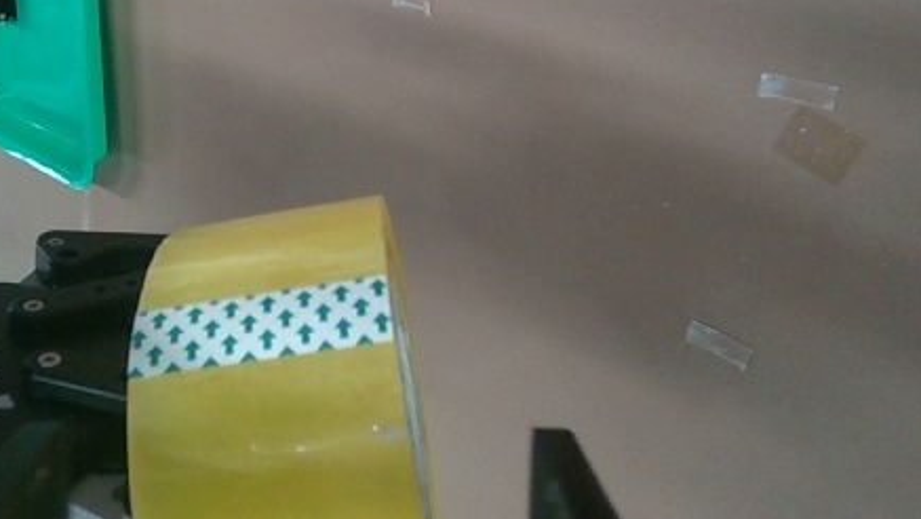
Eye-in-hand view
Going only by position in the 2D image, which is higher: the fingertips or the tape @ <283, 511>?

the fingertips

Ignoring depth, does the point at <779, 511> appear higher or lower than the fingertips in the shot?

lower

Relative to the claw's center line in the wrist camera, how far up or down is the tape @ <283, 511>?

down by 0.013 meters

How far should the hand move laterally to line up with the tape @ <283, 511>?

left by 0.005 meters

